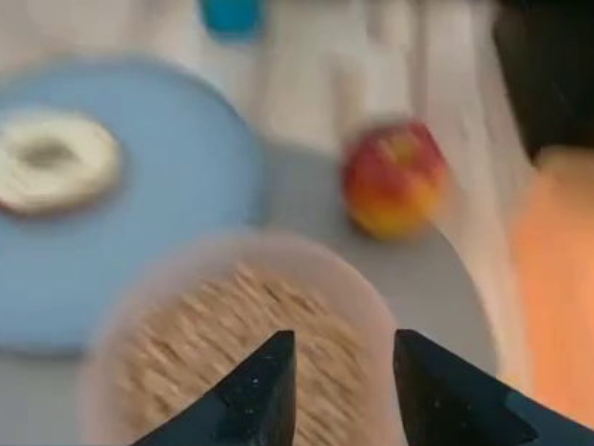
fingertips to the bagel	348 millimetres
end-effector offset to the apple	46 millimetres to the right, 7 millimetres up and 210 millimetres forward
